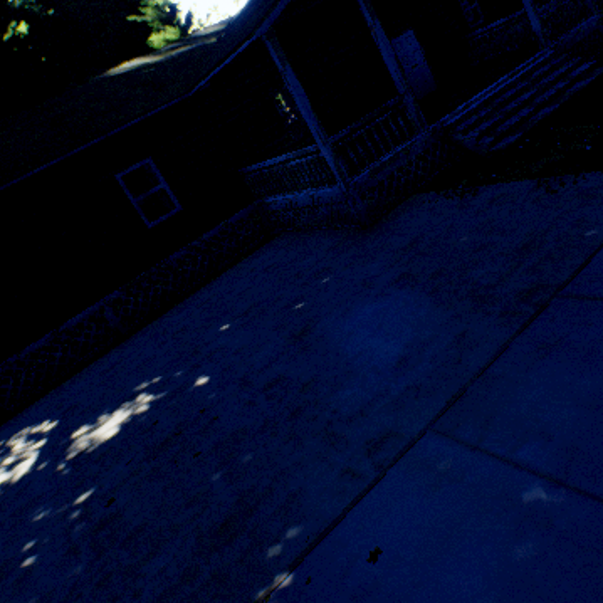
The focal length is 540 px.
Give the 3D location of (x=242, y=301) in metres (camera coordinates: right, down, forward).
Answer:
(-1.20, -0.06, 11.48)

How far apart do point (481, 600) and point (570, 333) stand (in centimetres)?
268

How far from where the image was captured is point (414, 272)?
8.22 metres

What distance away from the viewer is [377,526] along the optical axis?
4.44 meters

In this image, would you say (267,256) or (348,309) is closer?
(348,309)

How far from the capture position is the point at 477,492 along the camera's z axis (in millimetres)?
4146

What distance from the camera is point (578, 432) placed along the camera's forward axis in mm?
4071

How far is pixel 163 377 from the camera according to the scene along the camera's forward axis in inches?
393

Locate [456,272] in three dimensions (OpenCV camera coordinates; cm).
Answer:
(220, -43, 749)

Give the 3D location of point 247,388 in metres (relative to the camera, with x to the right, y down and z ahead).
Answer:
(-0.73, 1.18, 7.80)

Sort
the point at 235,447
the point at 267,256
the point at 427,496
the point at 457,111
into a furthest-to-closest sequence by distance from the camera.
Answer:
the point at 267,256 > the point at 457,111 > the point at 235,447 > the point at 427,496

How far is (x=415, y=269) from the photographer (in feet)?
27.2

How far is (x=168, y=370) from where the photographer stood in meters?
10.1

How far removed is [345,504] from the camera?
4.86 m

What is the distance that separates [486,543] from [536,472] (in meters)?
0.65

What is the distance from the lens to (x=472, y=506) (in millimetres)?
4072

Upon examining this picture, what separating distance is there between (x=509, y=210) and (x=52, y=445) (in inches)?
342

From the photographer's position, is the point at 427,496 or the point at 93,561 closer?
the point at 427,496

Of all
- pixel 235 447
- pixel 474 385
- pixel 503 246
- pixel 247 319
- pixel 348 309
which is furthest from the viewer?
pixel 247 319

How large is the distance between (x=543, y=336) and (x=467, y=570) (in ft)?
8.23

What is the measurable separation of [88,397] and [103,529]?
5.05 metres

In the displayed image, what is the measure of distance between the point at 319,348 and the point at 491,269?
2591mm

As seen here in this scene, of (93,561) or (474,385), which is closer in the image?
(474,385)
